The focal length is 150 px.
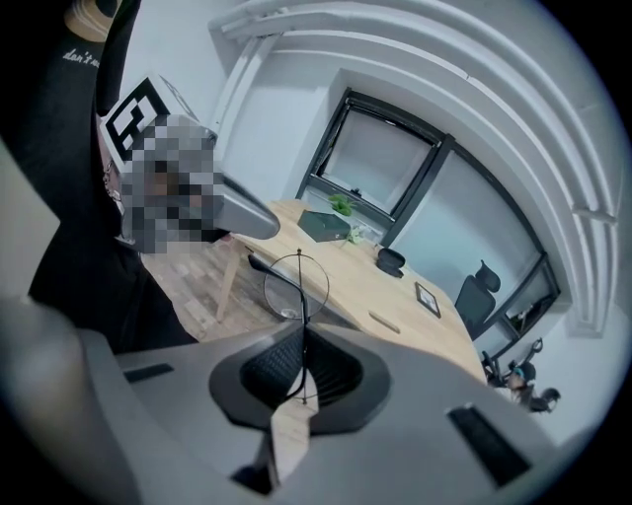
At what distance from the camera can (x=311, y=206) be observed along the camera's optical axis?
1037 millimetres

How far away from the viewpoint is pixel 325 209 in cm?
140.9

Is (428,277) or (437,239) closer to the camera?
(437,239)

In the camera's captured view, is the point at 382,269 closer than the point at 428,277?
Yes

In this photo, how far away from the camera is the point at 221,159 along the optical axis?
41.37 inches

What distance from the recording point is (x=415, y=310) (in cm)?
50.6

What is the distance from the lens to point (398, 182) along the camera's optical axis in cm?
117.8

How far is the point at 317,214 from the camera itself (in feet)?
2.280

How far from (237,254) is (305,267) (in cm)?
31.6

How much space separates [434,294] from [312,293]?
823 mm

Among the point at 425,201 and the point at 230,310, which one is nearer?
the point at 230,310

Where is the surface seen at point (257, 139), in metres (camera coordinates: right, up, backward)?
(-0.448, 0.936, -1.029)

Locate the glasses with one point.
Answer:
[298,286]

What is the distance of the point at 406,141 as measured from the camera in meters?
0.983

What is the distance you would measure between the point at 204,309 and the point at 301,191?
1273mm

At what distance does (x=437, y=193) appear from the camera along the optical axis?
997mm

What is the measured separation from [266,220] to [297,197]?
1359mm

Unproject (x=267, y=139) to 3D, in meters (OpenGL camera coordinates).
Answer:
(-0.353, 0.903, -1.006)
